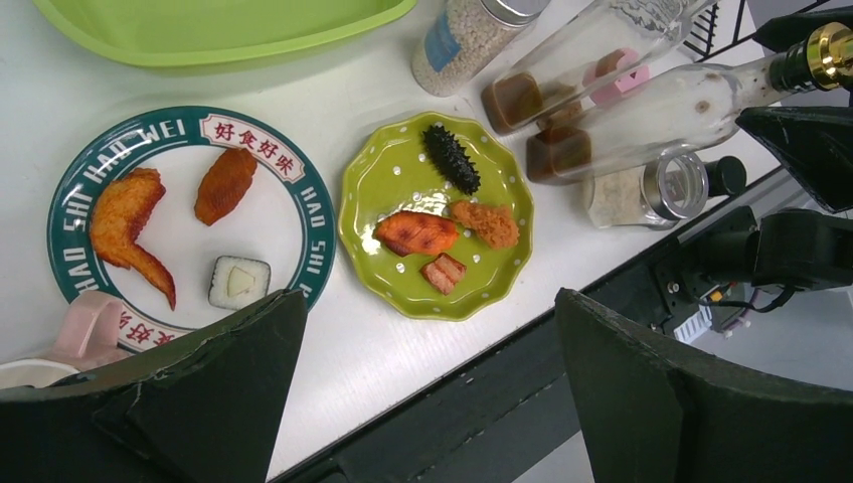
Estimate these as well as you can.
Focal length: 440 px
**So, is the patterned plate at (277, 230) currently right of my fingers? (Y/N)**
N

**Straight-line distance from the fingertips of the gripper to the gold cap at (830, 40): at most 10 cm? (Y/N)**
N

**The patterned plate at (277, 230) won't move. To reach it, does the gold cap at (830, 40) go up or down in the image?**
down

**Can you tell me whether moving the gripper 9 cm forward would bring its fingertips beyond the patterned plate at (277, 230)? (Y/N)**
N

